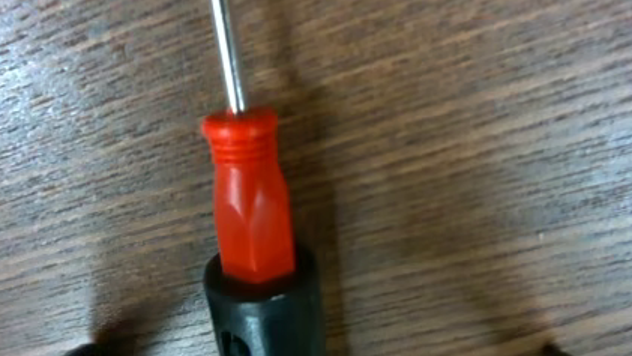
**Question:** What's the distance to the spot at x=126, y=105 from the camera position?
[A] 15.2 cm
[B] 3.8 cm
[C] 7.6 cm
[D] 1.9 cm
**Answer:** C

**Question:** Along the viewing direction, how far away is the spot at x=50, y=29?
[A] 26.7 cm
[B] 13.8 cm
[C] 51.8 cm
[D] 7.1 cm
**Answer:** D

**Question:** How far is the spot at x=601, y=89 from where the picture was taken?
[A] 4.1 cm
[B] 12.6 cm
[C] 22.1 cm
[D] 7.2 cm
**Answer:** D

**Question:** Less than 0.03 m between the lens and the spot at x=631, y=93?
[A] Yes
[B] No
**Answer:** B

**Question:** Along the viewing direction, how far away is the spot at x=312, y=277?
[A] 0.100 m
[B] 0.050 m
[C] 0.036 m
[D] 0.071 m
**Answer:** D

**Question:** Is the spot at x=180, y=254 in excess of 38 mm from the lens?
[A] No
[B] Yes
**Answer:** B

